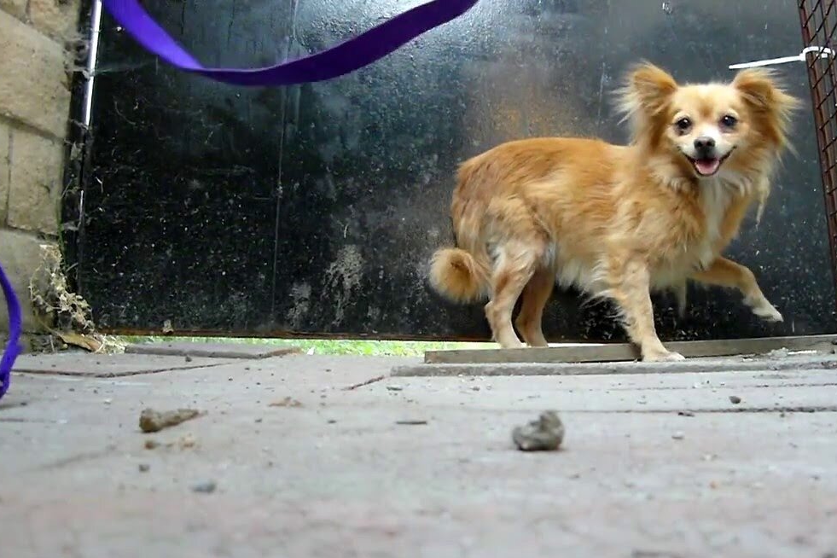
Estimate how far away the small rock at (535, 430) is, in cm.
40.8
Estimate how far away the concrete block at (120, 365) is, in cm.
94.7
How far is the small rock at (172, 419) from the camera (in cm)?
46.9
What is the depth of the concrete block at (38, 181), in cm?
110.1
